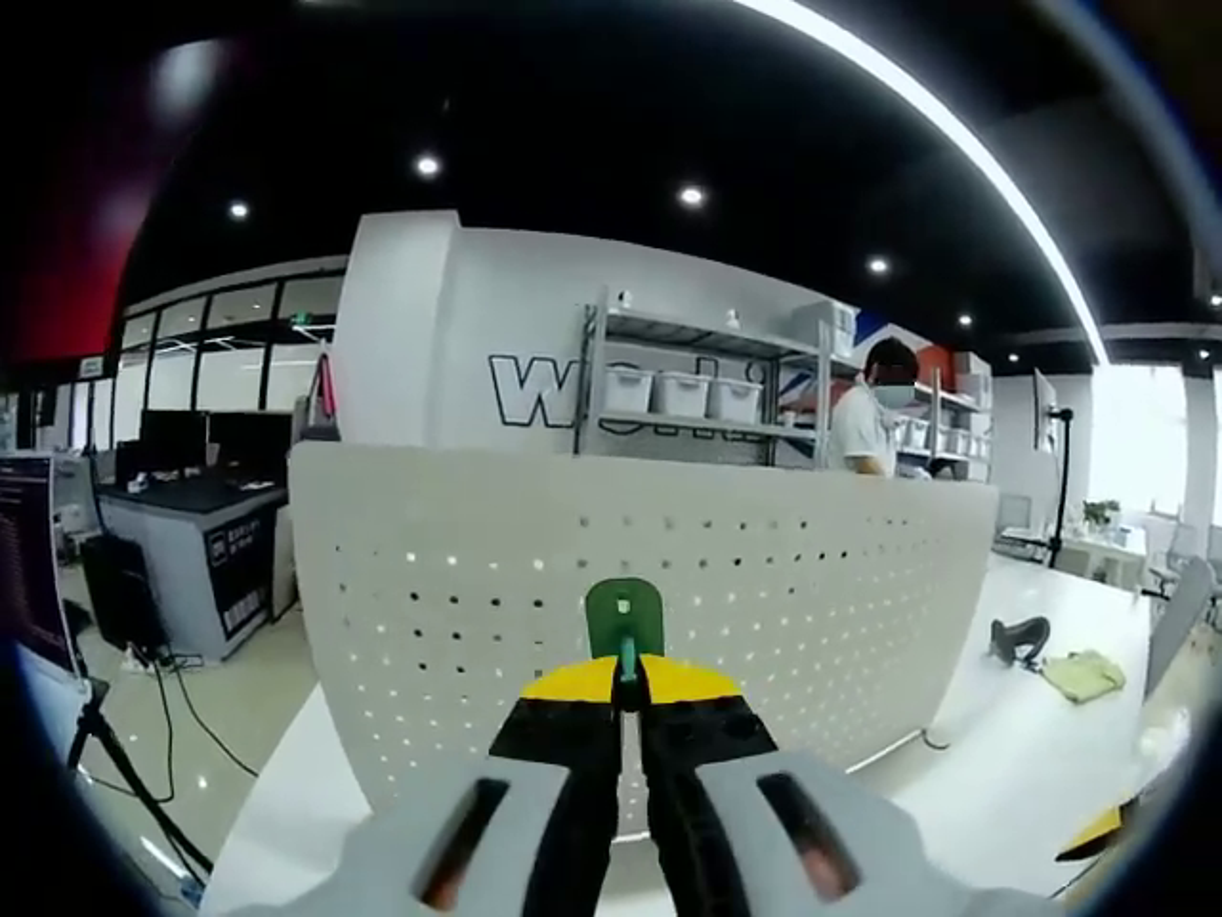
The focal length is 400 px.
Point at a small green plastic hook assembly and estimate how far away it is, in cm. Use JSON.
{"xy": [627, 623], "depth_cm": 12.1}
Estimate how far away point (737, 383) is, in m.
2.235
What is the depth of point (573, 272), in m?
2.574
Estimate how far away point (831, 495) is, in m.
0.272
